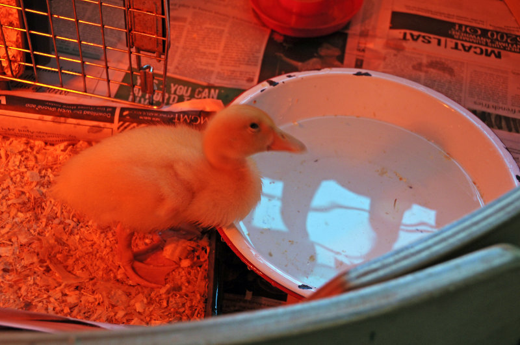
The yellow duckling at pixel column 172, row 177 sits 18.6 in from the camera.
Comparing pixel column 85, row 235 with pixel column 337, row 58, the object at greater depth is pixel column 337, row 58.
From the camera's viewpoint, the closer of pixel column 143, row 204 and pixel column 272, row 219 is pixel column 143, row 204.
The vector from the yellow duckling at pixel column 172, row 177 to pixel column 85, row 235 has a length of 4.6 in.
